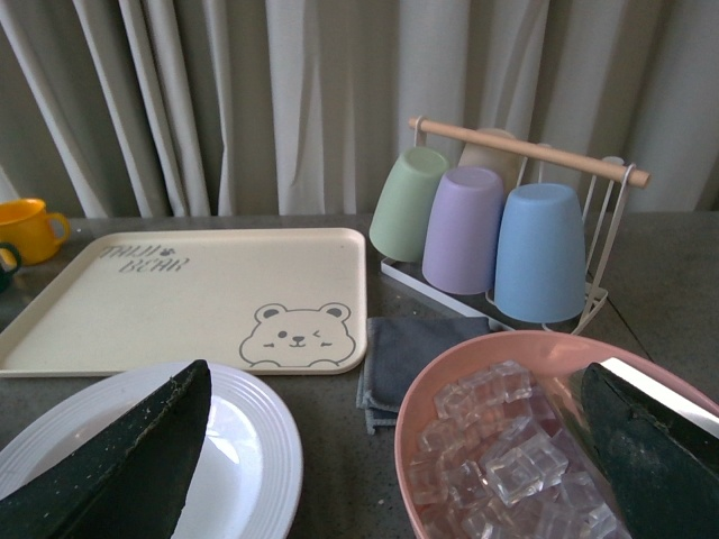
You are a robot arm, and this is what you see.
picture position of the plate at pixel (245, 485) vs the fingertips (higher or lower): lower
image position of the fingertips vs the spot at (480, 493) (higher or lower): higher
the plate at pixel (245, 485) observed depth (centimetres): 31.3
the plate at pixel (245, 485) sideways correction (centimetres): 8.9 to the left
